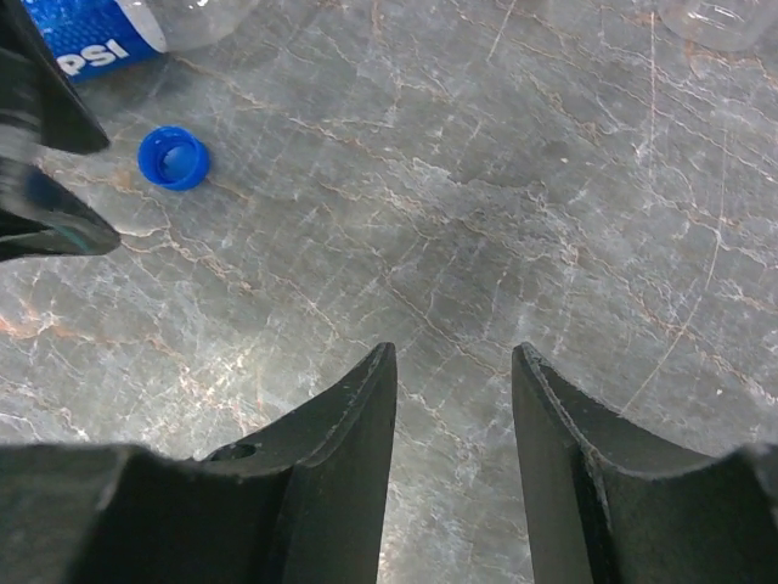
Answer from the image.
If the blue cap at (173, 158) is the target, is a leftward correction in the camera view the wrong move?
No.

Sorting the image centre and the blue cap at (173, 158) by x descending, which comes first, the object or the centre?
The centre.

